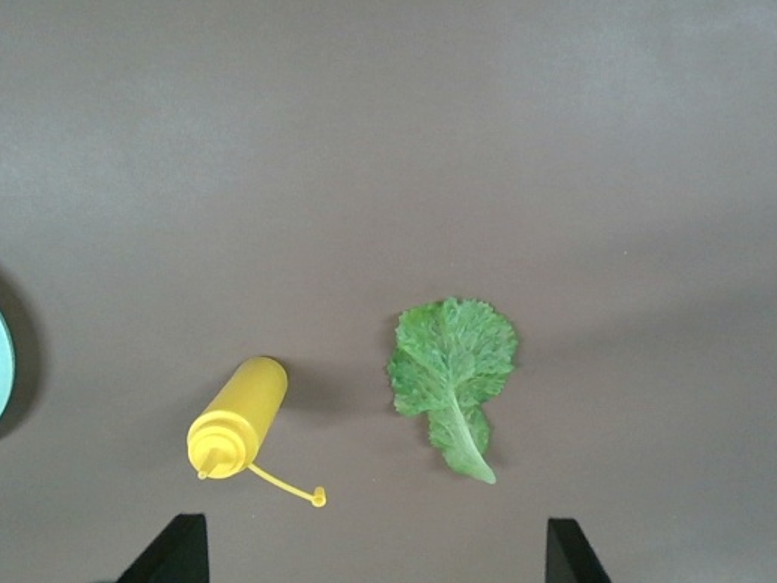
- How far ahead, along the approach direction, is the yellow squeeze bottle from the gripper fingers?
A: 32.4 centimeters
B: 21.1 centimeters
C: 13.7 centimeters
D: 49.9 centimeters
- B
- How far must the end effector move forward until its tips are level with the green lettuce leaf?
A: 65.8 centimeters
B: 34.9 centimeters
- B
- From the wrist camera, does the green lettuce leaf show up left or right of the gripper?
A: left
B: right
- B
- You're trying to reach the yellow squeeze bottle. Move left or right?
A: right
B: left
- B
